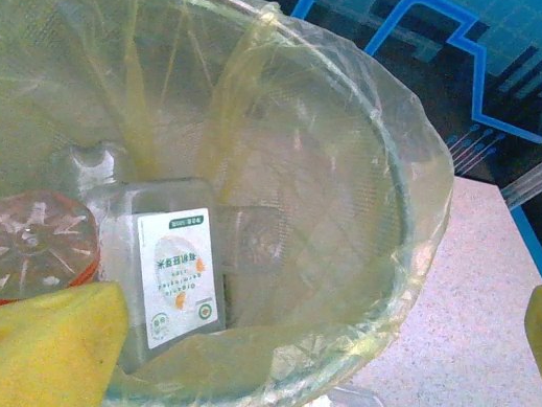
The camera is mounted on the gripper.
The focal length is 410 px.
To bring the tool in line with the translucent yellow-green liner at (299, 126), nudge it left.
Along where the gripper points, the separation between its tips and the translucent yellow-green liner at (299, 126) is 23 cm.
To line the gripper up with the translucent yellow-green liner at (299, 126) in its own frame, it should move 2 cm to the left and 5 cm down.
